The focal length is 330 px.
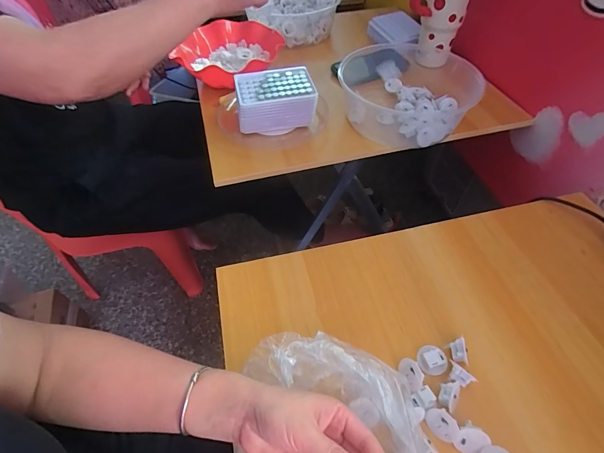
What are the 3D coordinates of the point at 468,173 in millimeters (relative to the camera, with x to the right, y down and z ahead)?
(565, -181, 1140)

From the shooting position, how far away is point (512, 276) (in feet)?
1.55

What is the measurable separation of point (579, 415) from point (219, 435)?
0.38 metres

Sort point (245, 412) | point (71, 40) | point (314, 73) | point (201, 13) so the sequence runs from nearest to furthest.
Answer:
point (245, 412) < point (71, 40) < point (201, 13) < point (314, 73)

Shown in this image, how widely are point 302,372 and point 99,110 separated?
0.77 metres

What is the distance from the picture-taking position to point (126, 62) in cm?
45.9

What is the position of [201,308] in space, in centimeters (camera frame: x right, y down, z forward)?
(-30.0, 24.6, 98.8)

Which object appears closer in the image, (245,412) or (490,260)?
(245,412)

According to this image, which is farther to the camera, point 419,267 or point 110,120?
point 110,120

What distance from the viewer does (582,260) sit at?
495 mm

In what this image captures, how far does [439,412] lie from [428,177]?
1016 mm

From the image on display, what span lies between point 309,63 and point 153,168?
47.5 centimetres

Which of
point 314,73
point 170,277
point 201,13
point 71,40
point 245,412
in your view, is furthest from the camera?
point 170,277

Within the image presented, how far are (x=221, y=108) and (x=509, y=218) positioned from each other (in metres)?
0.56

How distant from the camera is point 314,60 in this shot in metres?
0.86

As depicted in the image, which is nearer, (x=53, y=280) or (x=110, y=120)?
(x=110, y=120)

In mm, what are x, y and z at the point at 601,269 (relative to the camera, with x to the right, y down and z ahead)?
(434, 62, 486)

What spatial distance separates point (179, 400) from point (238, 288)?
0.592 ft

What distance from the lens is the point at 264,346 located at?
0.36m

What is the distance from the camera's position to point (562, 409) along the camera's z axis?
0.36m

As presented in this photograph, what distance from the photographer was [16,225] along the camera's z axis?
1419 millimetres

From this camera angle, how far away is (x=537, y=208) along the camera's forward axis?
1.810ft

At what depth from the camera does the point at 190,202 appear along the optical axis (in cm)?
73.3
